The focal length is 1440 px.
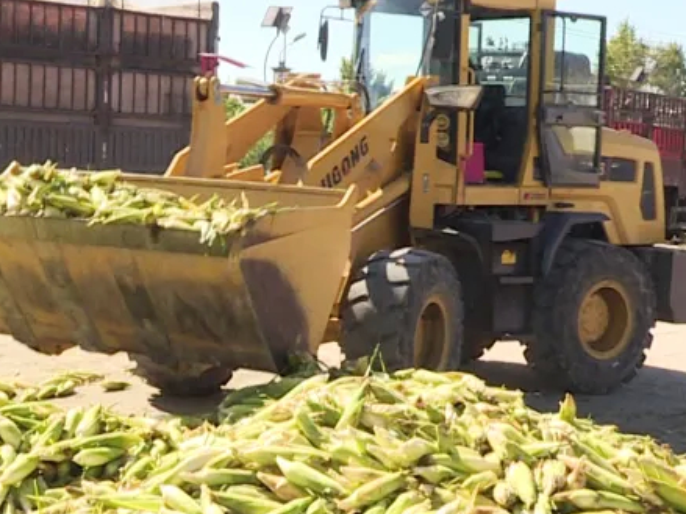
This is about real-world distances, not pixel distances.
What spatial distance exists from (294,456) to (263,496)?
0.26 meters

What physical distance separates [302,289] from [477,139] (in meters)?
3.25

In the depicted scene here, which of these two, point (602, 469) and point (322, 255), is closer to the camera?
point (602, 469)

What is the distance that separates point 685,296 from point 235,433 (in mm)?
6831

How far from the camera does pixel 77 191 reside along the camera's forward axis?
8.45m

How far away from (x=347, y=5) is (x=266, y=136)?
1.28 m

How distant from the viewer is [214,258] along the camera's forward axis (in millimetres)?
7733

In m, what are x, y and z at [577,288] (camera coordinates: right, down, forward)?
(1.72, 0.23, 10.93)

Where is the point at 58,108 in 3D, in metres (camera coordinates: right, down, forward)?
(-3.79, -1.98, 18.89)

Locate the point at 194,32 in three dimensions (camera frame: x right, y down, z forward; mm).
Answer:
(-2105, -3206, 20289)

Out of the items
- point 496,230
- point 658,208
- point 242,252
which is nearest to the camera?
point 242,252

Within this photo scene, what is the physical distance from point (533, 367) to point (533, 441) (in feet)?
17.5

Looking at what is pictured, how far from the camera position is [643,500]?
5.42m

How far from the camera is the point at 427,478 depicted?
5.49m

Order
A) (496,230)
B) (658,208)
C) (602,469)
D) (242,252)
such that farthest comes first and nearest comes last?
1. (658,208)
2. (496,230)
3. (242,252)
4. (602,469)

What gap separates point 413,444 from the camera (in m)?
5.63

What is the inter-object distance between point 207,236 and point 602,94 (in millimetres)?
4757

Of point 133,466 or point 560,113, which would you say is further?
point 560,113

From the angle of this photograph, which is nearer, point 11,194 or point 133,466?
point 133,466

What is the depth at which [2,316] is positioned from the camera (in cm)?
871

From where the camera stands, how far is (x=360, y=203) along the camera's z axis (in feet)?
33.4

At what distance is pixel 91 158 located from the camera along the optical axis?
19.2 m

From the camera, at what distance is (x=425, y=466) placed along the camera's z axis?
560 cm
